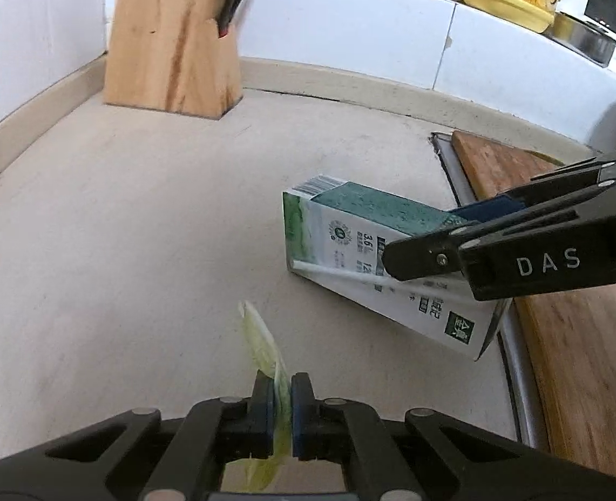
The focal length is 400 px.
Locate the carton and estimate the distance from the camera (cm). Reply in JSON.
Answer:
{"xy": [331, 229], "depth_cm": 21.7}

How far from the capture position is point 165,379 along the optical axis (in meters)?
0.201

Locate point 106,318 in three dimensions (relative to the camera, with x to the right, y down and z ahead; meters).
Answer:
(-0.123, 0.040, 0.221)

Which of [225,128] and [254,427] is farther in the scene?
[225,128]

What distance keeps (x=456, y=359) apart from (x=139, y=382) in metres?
0.196

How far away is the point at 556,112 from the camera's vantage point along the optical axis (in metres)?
0.470

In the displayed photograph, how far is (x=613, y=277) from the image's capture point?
97mm

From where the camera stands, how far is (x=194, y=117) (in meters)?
0.426

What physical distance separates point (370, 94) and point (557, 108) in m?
0.273

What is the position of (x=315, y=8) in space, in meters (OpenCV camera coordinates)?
(0.013, -0.300, 0.436)

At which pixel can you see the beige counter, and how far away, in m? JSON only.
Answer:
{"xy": [89, 247], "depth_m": 0.260}

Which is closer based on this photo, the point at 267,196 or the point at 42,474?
the point at 42,474

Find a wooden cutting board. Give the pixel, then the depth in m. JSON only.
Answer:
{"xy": [602, 344], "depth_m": 0.253}

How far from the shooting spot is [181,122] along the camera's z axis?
0.414 m

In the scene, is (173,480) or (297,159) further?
(297,159)

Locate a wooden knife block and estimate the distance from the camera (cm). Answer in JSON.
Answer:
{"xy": [171, 25], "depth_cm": 35.0}

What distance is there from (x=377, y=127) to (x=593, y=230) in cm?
40.7

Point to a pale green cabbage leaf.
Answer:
(265,354)

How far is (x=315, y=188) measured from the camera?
231 mm

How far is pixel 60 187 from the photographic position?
1.004 feet

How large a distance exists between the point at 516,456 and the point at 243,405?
7.0 centimetres

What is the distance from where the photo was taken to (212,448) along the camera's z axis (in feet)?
0.247
